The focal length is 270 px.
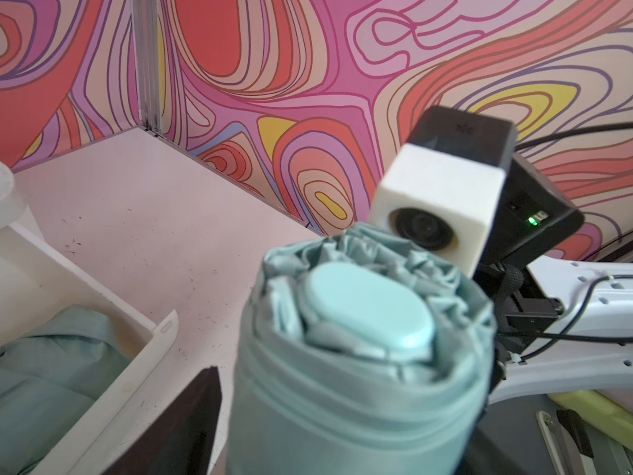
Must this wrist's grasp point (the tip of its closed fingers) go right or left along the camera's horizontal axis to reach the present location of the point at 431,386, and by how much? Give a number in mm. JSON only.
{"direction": "right", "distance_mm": 20}

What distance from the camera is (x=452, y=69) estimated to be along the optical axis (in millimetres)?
425

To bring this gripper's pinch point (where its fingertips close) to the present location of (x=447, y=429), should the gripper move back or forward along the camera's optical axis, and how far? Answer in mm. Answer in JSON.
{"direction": "back", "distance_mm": 55}

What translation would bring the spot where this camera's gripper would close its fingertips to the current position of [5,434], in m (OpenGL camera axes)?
(-0.160, -0.047, -0.039)

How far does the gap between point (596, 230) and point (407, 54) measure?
45.2 centimetres

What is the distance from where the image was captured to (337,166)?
0.590 metres

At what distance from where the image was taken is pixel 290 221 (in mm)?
629

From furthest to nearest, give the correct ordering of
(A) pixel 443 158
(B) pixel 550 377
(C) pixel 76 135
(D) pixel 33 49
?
1. (C) pixel 76 135
2. (D) pixel 33 49
3. (B) pixel 550 377
4. (A) pixel 443 158

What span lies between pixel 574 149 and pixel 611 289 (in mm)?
328

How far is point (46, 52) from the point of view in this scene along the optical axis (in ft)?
1.444

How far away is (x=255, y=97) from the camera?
0.570m

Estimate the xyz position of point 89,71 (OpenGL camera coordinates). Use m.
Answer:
(-0.456, 0.311, -0.514)

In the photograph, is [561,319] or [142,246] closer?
[561,319]

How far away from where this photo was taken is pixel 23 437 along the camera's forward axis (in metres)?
0.138

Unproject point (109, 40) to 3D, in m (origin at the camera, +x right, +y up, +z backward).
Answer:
(-0.421, 0.376, -0.521)

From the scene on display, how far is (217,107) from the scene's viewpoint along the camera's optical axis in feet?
2.029

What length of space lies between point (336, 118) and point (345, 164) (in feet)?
0.302

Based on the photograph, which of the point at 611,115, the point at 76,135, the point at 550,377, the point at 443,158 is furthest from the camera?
the point at 76,135

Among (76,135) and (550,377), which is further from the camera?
(76,135)

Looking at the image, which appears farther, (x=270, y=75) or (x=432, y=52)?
(x=270, y=75)

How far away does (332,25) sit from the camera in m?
0.448

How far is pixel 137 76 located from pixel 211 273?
1.642ft

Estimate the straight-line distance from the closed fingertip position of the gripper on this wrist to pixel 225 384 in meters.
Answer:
0.335

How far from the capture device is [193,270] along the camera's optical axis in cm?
46.1

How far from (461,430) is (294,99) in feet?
1.914

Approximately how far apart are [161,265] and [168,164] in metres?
0.269

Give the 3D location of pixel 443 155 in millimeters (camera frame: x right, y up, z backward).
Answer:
(43, 26, -91)
